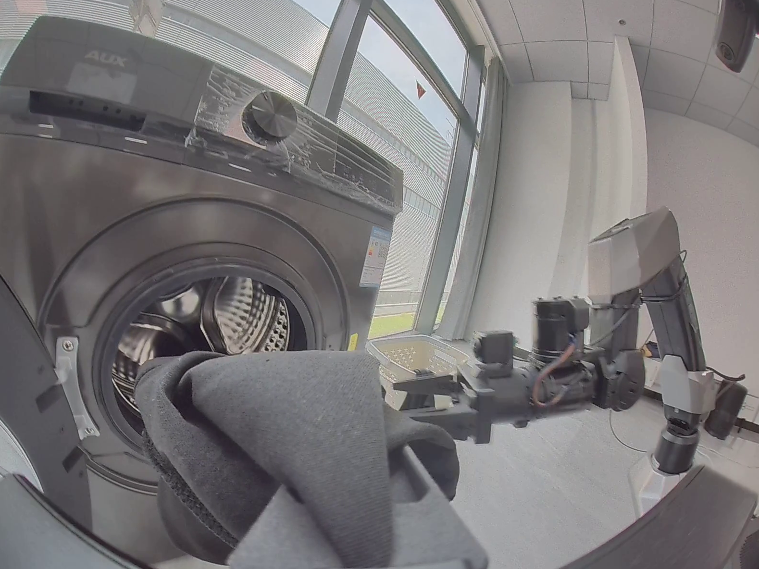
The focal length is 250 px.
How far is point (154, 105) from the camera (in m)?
0.161
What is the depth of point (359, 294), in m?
0.454
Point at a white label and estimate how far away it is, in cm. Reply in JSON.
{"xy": [376, 255], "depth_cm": 46.1}
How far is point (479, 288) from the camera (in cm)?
222.2
